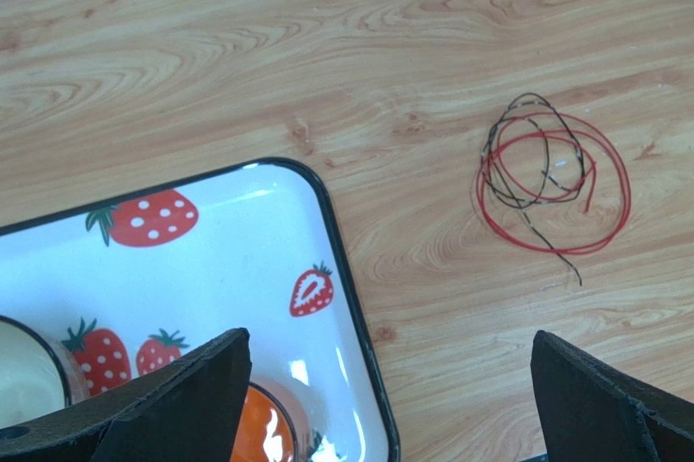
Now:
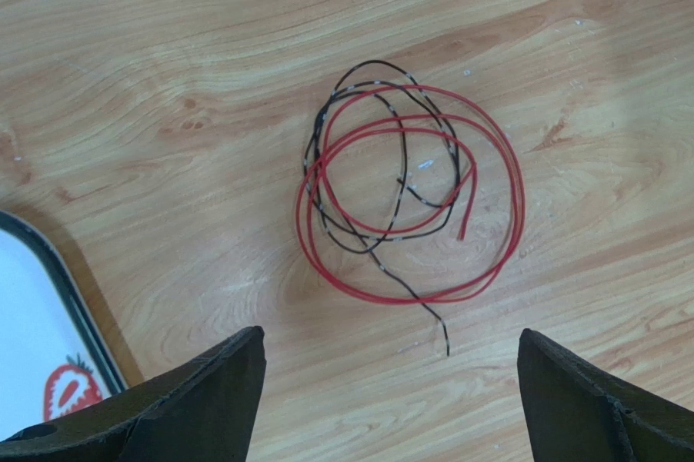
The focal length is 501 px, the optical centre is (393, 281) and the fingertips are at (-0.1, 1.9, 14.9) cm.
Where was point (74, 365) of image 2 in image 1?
[317, 270]
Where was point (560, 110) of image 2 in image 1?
[651, 136]
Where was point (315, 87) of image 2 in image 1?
[491, 113]
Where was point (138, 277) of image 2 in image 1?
[366, 218]
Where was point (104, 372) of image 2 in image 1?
[342, 270]
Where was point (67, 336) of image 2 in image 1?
[318, 249]
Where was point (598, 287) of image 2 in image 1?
[690, 257]
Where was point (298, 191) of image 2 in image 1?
[476, 173]
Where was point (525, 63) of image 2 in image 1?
[625, 107]
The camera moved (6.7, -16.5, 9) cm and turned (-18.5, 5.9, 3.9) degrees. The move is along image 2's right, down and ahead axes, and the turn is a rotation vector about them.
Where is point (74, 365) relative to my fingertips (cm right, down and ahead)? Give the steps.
Same point in image 1: (317, 270)
Lens distortion: small
With the camera's turn undone = (317, 270) rotated by (18.5, -5.9, -3.9) degrees = (250, 107)
Disparity in y = 107 - 365 = -258 px
Pixels from centre = 107 - 281 = -174 px
Depth = (focal length * move down - pixels from centre * move ahead) / disparity = (501 * (-16.5) - (-174) * 9) / (-258) = (-8266.5 - (-1566)) / (-258) = -6700.5 / (-258) = 26.0 cm
Right of the camera ~ -16.8 cm
Down from the camera ~ 4.4 cm
Offset = (right, down, depth) - fingertips = (-16.8, 4.4, 26.0) - (-0.1, 1.9, 14.9) = (-16.7, 2.5, 11.1) cm
Is that point where the fingertips would close? no
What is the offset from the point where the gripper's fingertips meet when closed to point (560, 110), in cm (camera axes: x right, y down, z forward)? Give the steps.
Same point in image 1: (651, 136)
Lens distortion: small
With the camera's turn undone = (651, 136) rotated by (18.5, -5.9, -3.9) degrees = (608, -71)
Disparity in y = -71 - 110 = -181 px
Pixels from centre = -71 - 281 = -352 px
Depth = (focal length * move down - pixels from centre * move ahead) / disparity = (501 * (-16.5) - (-352) * 9) / (-181) = (-8266.5 - (-3168)) / (-181) = -5098.5 / (-181) = 28.2 cm
Right of the camera = (x - centre x) * depth / focal length = (560 - 393) * 28.2 / 501 = 9.4 cm
Down from the camera = (y - centre y) * depth / focal length = (110 - 281) * 28.2 / 501 = -9.6 cm
Offset = (right, down, depth) - fingertips = (9.4, -9.6, 28.2) - (-0.1, 1.9, 14.9) = (9.5, -11.5, 13.3) cm
Is that point where the fingertips would close? no
